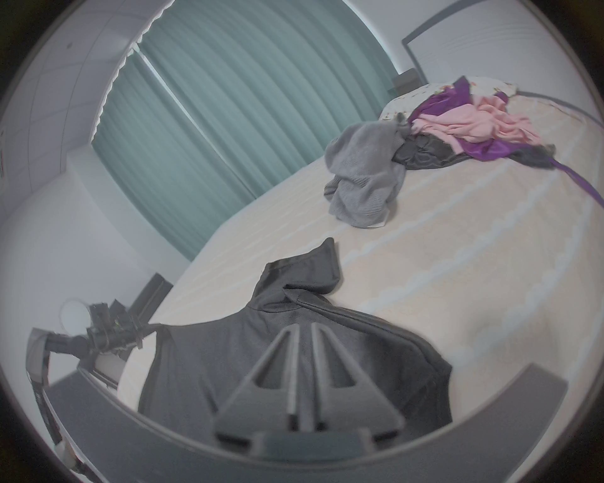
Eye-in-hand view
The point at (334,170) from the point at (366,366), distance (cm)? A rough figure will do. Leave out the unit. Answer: 28
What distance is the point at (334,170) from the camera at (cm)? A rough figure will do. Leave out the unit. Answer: 27
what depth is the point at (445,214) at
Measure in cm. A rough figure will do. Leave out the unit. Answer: 16
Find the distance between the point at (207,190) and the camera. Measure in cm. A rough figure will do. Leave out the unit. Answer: 156
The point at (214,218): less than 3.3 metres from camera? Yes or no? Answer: yes
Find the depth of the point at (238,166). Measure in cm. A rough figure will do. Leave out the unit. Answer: 140
